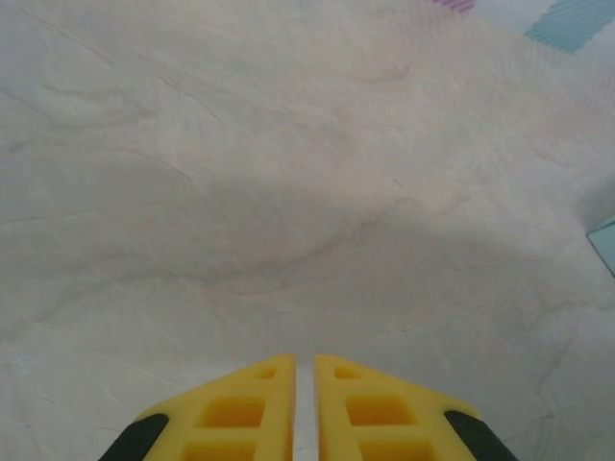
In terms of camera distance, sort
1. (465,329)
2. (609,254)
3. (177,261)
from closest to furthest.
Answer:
(177,261) → (465,329) → (609,254)

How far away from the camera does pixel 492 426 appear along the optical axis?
0.250m

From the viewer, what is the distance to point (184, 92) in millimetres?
271

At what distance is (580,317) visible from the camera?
314 millimetres

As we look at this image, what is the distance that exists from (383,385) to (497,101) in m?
0.405

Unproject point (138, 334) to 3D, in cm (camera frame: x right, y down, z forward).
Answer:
(-8.9, 5.6, 20.4)

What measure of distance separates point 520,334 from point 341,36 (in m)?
0.299

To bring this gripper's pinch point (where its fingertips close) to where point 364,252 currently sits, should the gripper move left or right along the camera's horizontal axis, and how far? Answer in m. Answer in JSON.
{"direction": "right", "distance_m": 0.044}

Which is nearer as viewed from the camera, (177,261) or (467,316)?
(177,261)

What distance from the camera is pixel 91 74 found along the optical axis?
25.3 centimetres

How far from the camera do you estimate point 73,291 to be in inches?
7.93

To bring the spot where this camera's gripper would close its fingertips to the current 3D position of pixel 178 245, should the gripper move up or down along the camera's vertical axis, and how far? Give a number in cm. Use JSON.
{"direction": "up", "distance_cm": 2.7}

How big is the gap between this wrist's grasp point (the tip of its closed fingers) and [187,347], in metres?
0.137

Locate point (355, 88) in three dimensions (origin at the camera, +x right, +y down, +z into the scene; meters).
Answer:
(0.046, -0.125, 0.329)

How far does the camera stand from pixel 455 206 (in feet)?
1.035

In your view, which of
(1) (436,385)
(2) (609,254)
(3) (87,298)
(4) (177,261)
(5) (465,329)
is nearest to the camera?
(3) (87,298)

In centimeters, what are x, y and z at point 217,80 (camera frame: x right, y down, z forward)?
(-6.4, -11.5, 28.5)

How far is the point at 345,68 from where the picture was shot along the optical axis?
335 millimetres

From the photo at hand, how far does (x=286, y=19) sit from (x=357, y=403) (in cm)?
34.6

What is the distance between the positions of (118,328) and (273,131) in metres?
0.171

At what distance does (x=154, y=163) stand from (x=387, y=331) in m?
0.189

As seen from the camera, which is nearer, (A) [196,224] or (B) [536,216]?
(A) [196,224]

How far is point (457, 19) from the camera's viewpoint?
0.426 meters

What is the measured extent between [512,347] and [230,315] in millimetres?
211

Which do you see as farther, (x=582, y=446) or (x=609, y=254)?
(x=609, y=254)

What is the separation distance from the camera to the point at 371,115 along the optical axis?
1.060 feet

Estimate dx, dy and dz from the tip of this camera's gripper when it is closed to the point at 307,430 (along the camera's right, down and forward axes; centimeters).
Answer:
(0.3, 7.8, 12.0)
